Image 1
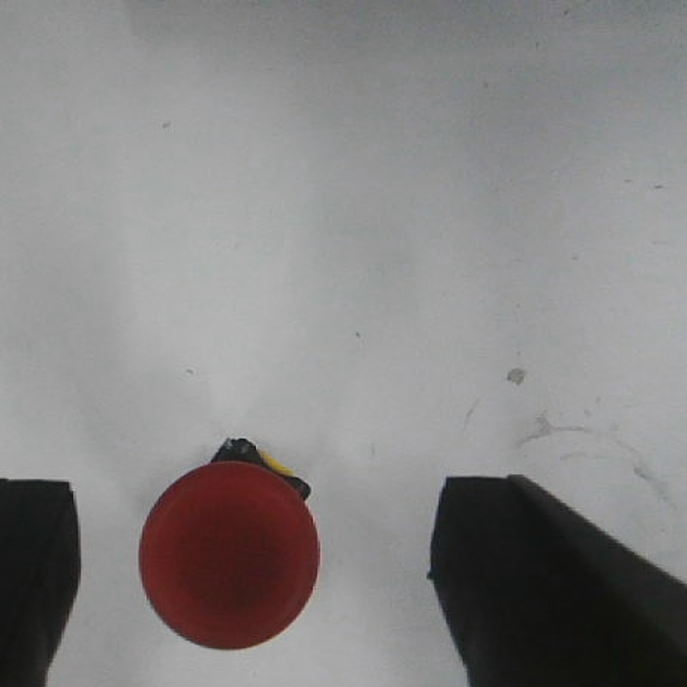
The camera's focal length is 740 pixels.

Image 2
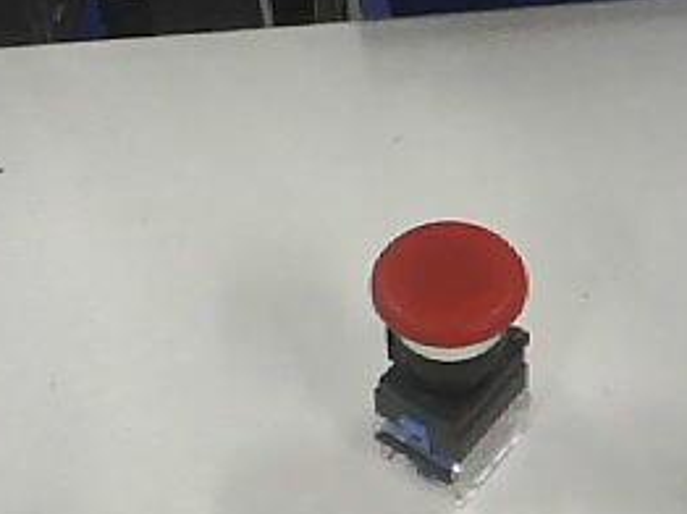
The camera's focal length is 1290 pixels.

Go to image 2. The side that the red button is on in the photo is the right.
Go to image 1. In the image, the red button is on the left.
